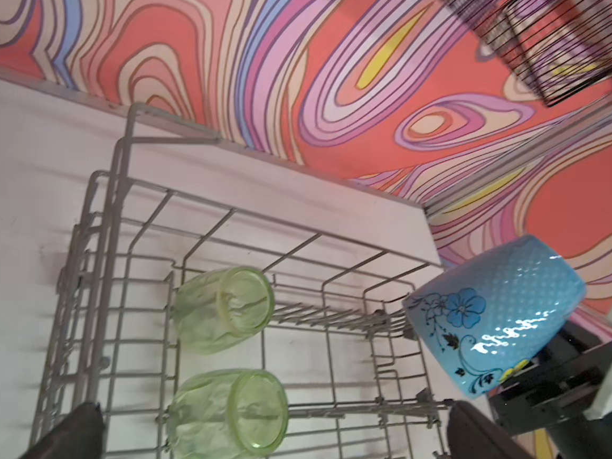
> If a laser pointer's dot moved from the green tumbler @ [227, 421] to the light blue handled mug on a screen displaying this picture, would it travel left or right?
right
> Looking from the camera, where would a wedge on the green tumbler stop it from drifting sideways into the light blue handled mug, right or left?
right
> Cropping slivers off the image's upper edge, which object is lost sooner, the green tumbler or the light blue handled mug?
the light blue handled mug
